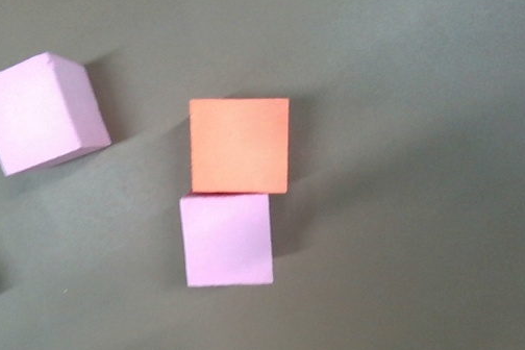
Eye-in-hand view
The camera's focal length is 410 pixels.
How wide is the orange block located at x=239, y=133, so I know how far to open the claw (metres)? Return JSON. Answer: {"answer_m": 0.062}
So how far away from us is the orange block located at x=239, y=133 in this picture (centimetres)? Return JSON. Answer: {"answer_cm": 26.0}
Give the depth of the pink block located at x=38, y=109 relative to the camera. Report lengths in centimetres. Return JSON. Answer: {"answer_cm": 26.7}
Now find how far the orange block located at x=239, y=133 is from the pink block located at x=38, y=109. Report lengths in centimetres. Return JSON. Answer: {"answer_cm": 13.4}
